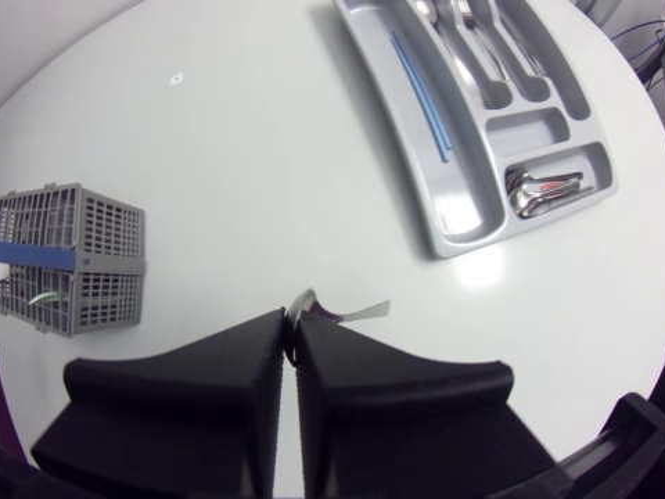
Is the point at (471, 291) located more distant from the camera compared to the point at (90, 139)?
no

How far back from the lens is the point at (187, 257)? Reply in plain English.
Looks like 328 mm.

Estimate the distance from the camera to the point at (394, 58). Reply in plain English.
Maybe 332 mm.

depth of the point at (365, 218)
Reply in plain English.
I'd estimate 318 mm.

